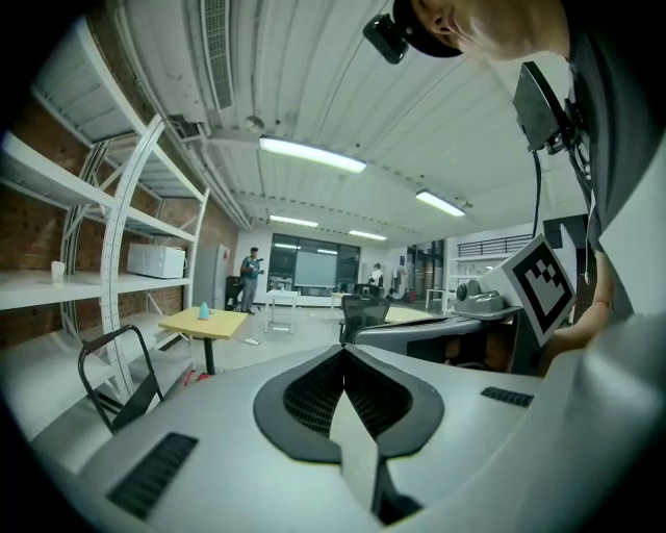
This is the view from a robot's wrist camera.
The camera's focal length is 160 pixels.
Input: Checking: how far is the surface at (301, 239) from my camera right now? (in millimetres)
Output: 5468 millimetres
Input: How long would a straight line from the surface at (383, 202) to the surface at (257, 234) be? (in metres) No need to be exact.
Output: 4.20 metres
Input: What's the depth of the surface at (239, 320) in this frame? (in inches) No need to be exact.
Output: 50 inches
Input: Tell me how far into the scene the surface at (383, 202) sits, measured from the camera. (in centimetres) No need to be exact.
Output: 333 centimetres
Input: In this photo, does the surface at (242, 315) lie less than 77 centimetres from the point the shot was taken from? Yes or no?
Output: No
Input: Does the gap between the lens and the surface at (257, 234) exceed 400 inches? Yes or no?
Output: No
